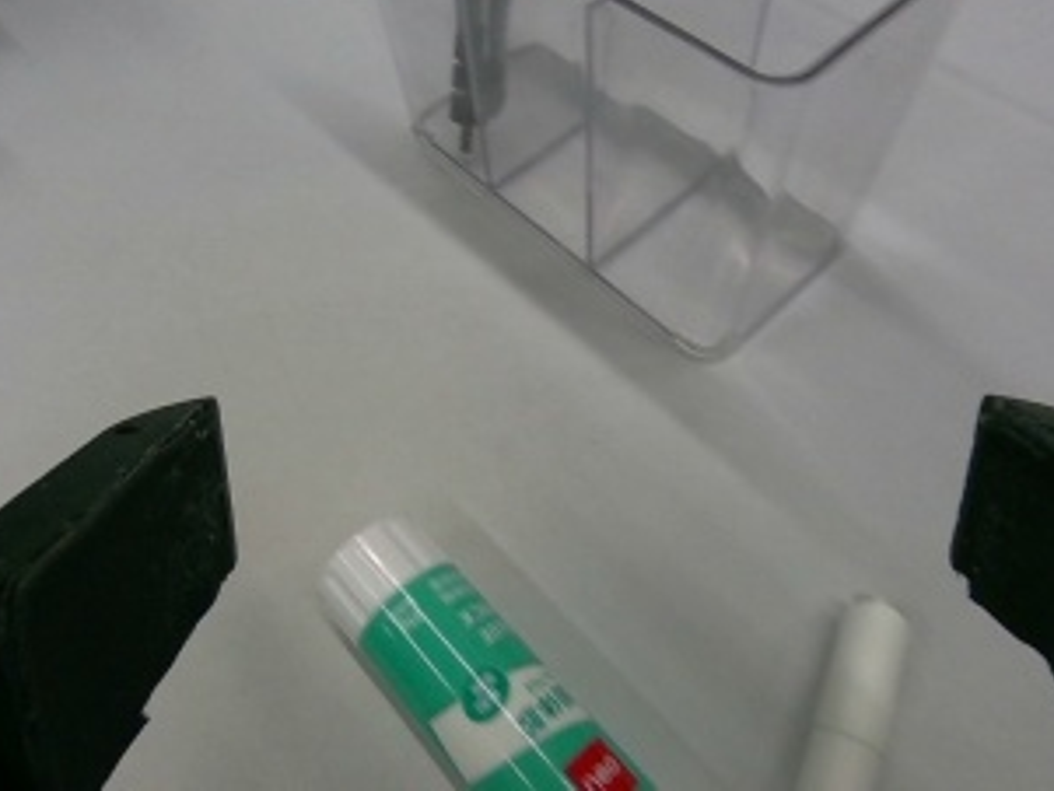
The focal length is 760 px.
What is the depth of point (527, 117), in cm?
17.8
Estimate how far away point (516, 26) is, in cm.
15.8
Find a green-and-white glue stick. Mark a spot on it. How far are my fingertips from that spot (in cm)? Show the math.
Where the fingertips would meet: at (580, 414), depth ≈ 11.2 cm
Green-and-white glue stick: at (519, 740), depth ≈ 13.0 cm
Ahead = object depth - fingertip depth = 13.0 - 11.2 = 1.8 cm
Right of the fingertips ≈ -0.9 cm
Down from the fingertips ≈ 5.7 cm
Distance = sqrt(ahead^2 + right^2 + down^2) = sqrt(1.8^2 + (-0.9)^2 + 5.7^2) = 6.0 cm
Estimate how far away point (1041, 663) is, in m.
0.152
